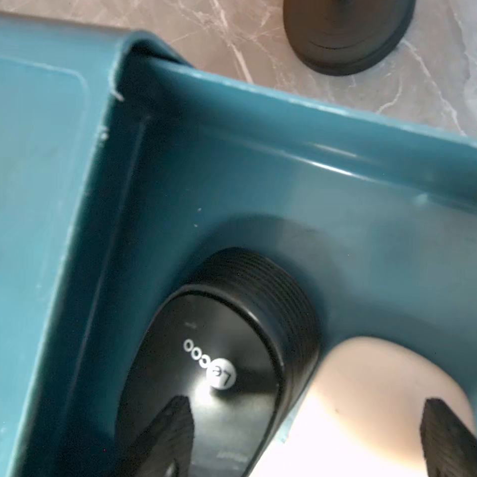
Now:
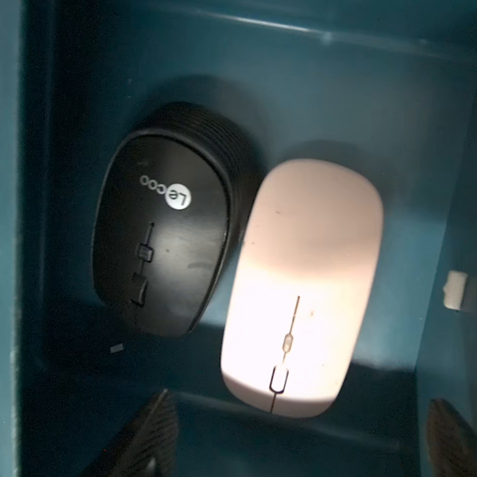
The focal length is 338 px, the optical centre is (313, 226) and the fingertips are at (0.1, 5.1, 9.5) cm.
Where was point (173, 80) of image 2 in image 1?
[243, 216]
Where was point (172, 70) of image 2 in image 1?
[244, 205]
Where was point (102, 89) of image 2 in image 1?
[172, 214]
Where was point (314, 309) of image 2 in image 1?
out of view
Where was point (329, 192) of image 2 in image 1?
[404, 398]
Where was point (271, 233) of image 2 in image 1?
[325, 436]
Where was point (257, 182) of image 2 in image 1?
[316, 358]
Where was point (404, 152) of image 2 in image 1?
out of view
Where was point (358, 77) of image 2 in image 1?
[455, 248]
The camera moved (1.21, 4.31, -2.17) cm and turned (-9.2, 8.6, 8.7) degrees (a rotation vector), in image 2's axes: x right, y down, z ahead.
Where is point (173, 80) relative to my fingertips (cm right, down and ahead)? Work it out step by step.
Same point in image 1: (243, 216)
Lens distortion: small, but non-square pixels can throw off triangulation
Estimated depth ~ 15.6 cm
Right of the camera ~ -6.5 cm
Down from the camera ~ -6.3 cm
From the fingertips = (right, down, depth) - fingertips = (-6.5, -6.3, 15.6) - (0.1, 5.1, 9.5) = (-6.6, -11.4, 6.1) cm
Between the fingers? no
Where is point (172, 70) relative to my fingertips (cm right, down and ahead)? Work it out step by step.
Same point in image 1: (244, 205)
Lens distortion: small, but non-square pixels can throw off triangulation
Estimated depth ~ 15.5 cm
Right of the camera ~ -6.4 cm
Down from the camera ~ -6.7 cm
From the fingertips = (right, down, depth) - fingertips = (-6.4, -6.7, 15.5) - (0.1, 5.1, 9.5) = (-6.5, -11.8, 6.0) cm
Between the fingers? no
